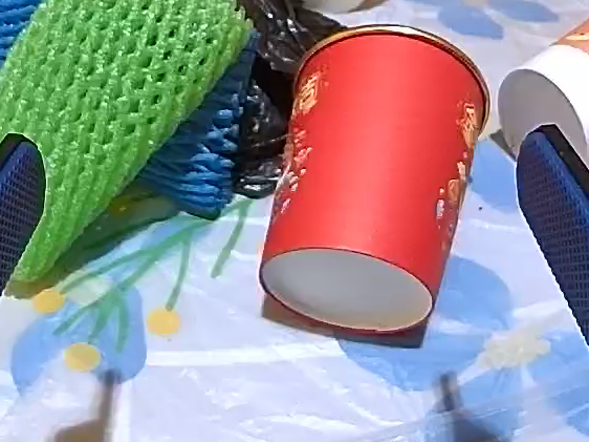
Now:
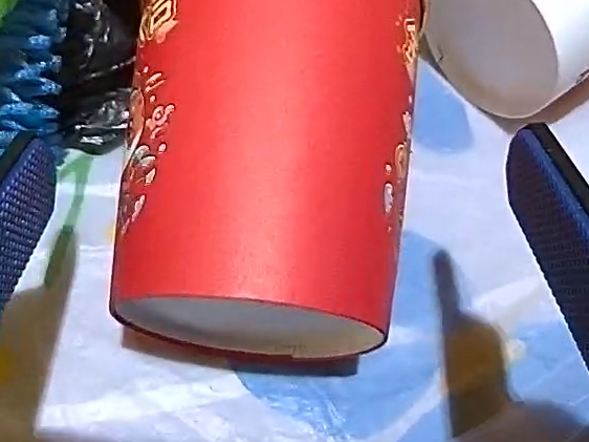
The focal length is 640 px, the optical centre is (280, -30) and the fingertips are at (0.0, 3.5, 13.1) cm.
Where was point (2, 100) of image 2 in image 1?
[197, 150]
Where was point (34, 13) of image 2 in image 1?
[223, 95]
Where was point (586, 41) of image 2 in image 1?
out of view
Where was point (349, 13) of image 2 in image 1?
[426, 103]
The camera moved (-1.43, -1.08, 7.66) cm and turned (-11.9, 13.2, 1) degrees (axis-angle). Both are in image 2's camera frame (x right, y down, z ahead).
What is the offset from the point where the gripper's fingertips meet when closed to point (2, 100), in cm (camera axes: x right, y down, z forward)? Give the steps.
In image 1: (197, 150)
Lens distortion: noticeable, but triangulation still works here
Corrected for the turn = (197, 150) rotated by (11.9, -13.2, -1) degrees = (47, 21)
Shift in y = 21 - 100 = -79 px
Pixels from centre = 21 - (-30) = 51 px
Depth = (focal length * move down - pixels from centre * move ahead) / shift = (640 * (-1.08) - 51 * 7.66) / (-79) = (-691.2 - 390.66) / (-79) = -1081.86 / (-79) = 13.7 cm
Right of the camera: about -6.5 cm
Down from the camera: about 3.0 cm
Offset = (right, down, depth) - fingertips = (-6.5, 3.0, 13.7) - (0.0, 3.5, 13.1) = (-6.5, -0.5, 0.6) cm
Between the fingers? no
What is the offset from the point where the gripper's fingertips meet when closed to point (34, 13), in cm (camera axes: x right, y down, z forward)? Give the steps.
In image 1: (223, 95)
Lens distortion: noticeable, but triangulation still works here
Corrected for the turn = (223, 95) rotated by (11.9, -13.2, -1) degrees = (72, -35)
Shift in y = -35 - 13 = -48 px
Pixels from centre = -35 - (-30) = -5 px
Depth = (focal length * move down - pixels from centre * move ahead) / shift = (640 * (-1.08) - (-5) * 7.66) / (-48) = (-691.2 - (-38.3)) / (-48) = -652.9 / (-48) = 13.6 cm
Right of the camera: about -5.5 cm
Down from the camera: about 1.0 cm
Offset = (right, down, depth) - fingertips = (-5.5, 1.0, 13.6) - (0.0, 3.5, 13.1) = (-5.5, -2.5, 0.5) cm
Between the fingers? no
